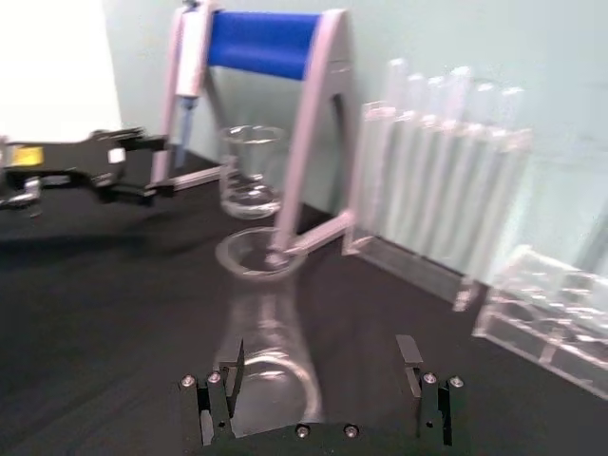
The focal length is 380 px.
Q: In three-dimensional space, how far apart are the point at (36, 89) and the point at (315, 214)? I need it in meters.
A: 0.787
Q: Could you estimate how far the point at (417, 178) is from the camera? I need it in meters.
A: 0.451
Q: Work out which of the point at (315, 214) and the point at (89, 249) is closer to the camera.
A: point at (89, 249)
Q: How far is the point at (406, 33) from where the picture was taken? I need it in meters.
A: 0.412
